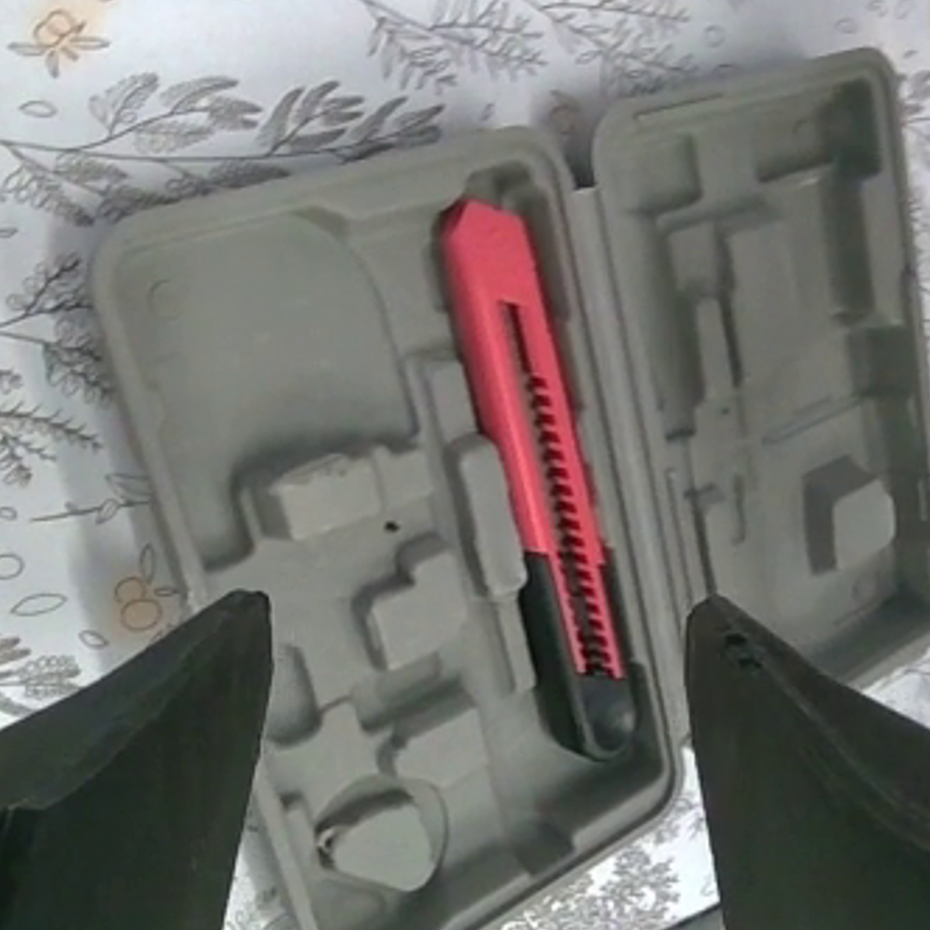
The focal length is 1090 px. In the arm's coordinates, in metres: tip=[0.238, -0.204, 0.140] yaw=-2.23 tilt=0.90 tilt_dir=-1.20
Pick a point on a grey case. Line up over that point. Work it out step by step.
Grey case: at (732, 278)
Going straight down, the gripper lands at: (184, 494)
Error right in the picture ≈ 0.157 m
Error up in the picture ≈ 0.053 m
Picture right, in the arm's axes = (cos(yaw), sin(yaw)) = (cos(-2.23), sin(-2.23)) = (-0.612, -0.790)
Picture up, in the arm's axes = (-sin(yaw), cos(yaw)) = (0.790, -0.612)
Move = error right · picture right + error up · picture up = 0.157 · (-0.612, -0.790) + 0.053 · (0.790, -0.612) = (-0.054, -0.156) m
Target = tip + move = (0.238, -0.204) + (-0.054, -0.156) = (0.184, -0.360) m
Length of the move = √((-0.054)² + (-0.156)²) = 0.165 m
Lined up to begin with (within 0.02 m)? 0.165 ≥ 0.02, so no
